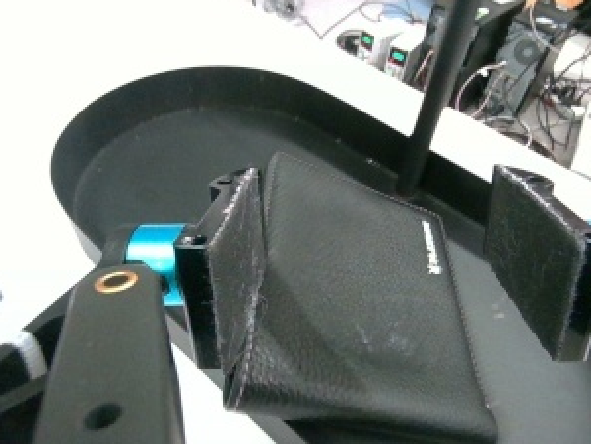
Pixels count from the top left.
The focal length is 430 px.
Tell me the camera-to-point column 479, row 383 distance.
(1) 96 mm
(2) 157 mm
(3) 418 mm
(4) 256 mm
2
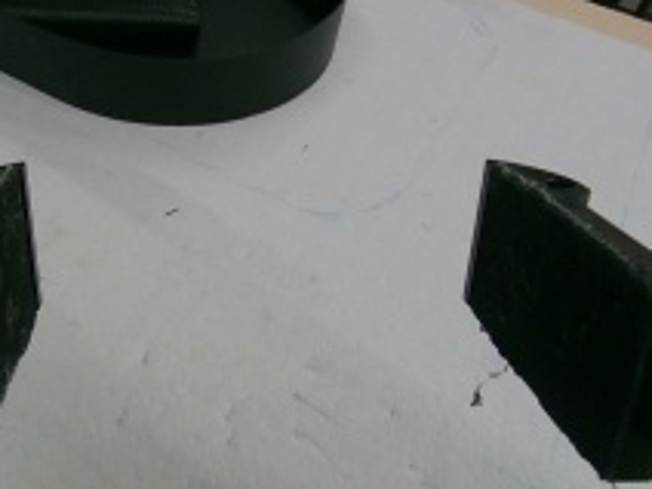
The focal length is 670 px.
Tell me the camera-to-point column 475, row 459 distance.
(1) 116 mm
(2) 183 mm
2
